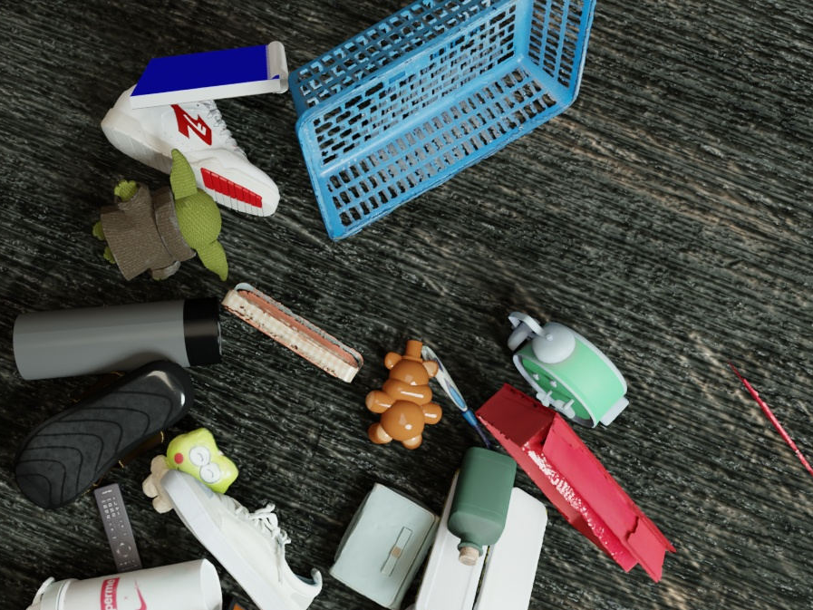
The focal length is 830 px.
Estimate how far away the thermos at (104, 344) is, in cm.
100.9
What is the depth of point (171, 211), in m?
0.970
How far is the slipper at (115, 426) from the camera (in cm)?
100.3
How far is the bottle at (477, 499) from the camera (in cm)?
94.5
